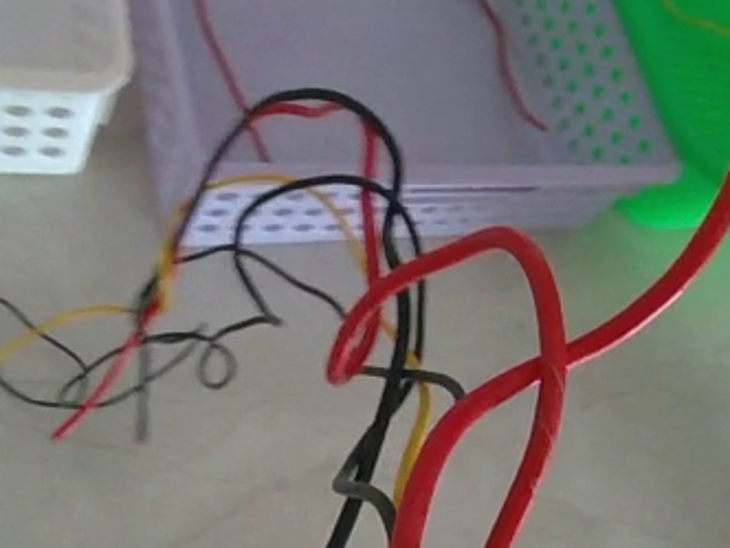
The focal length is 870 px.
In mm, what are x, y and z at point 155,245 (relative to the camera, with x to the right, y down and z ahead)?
(-93, -12, 388)

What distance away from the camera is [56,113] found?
12.93 inches

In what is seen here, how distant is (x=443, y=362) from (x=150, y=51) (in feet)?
0.637

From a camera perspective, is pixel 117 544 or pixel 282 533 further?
pixel 282 533

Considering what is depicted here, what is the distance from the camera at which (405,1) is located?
0.517 meters

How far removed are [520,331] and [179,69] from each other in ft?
0.718

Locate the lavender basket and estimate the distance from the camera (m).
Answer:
(339, 49), 0.478 m

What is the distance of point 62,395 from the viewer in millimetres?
345

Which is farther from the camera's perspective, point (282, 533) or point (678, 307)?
point (678, 307)

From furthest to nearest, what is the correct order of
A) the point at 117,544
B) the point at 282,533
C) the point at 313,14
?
the point at 313,14 → the point at 282,533 → the point at 117,544

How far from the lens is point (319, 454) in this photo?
37.7 centimetres

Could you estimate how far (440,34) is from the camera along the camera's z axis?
1.693ft

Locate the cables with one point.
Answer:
(361, 337)

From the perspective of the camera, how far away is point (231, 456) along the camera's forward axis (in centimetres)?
36.0

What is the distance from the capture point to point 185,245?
388mm

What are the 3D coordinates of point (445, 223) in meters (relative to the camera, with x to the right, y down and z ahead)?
(0.040, -0.025, 0.433)

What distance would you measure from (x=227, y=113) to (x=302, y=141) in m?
0.040

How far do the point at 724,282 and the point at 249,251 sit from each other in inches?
12.03

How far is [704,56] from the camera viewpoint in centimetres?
61.6
